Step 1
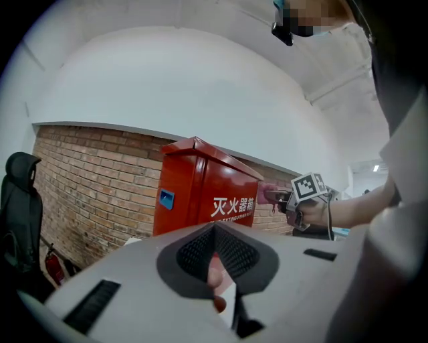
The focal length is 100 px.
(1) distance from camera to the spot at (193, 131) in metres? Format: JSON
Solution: {"answer_m": 0.543}
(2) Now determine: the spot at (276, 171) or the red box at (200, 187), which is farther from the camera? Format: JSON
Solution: {"answer": "spot at (276, 171)"}
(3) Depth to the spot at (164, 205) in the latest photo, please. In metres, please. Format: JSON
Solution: {"answer_m": 0.226}
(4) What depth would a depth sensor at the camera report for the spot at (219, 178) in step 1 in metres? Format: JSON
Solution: {"answer_m": 0.220}
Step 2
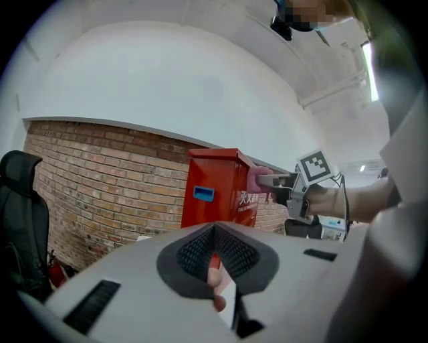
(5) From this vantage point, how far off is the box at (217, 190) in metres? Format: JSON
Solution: {"answer_m": 0.270}
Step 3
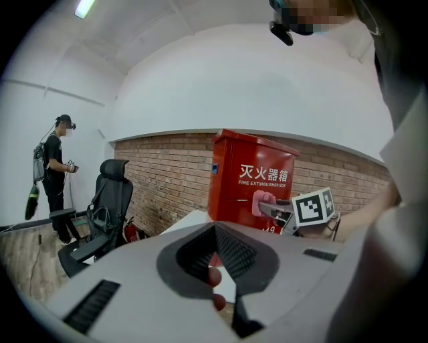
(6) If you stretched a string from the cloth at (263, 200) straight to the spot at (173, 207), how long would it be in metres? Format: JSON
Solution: {"answer_m": 0.954}
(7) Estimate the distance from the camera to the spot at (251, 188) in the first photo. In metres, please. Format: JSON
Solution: {"answer_m": 0.345}
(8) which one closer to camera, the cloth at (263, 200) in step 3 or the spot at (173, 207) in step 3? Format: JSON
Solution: {"answer": "cloth at (263, 200) in step 3"}
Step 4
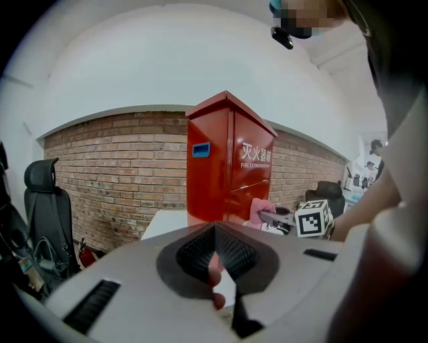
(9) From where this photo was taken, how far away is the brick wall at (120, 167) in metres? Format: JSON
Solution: {"answer_m": 0.586}
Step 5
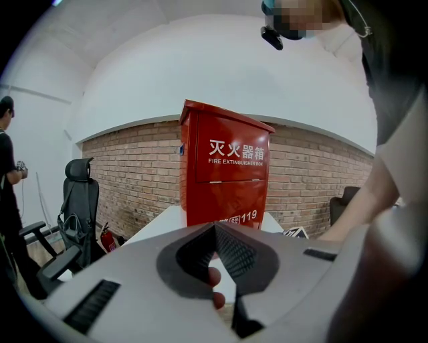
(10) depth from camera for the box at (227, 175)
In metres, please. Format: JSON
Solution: {"answer_m": 0.305}
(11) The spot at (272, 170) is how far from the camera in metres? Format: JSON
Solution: {"answer_m": 0.704}
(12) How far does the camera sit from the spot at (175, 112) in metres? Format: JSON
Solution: {"answer_m": 0.601}
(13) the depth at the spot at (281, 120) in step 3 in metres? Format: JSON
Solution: {"answer_m": 0.540}
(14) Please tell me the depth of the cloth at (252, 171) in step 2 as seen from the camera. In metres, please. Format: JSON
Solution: {"answer_m": 0.292}
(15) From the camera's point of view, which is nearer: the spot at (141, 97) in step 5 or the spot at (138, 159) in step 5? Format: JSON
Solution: {"answer": "spot at (141, 97) in step 5"}
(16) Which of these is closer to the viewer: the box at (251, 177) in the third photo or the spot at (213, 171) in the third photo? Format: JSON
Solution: {"answer": "box at (251, 177) in the third photo"}
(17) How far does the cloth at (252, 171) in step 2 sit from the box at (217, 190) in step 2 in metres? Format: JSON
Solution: {"answer_m": 0.119}
